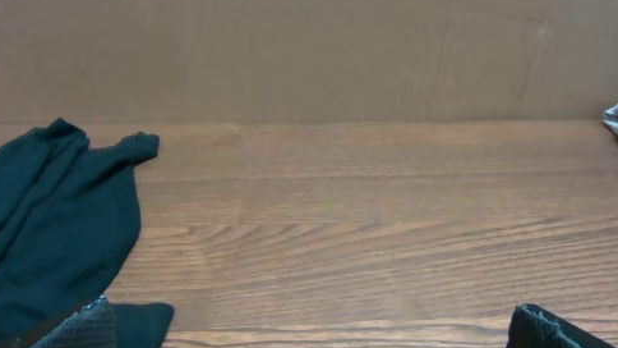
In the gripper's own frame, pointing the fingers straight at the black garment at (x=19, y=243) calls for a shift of 0.255 meters to the left and 0.140 meters down.
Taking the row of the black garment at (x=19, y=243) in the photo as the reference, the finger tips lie below it.
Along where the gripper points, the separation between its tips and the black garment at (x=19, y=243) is 0.222 meters.
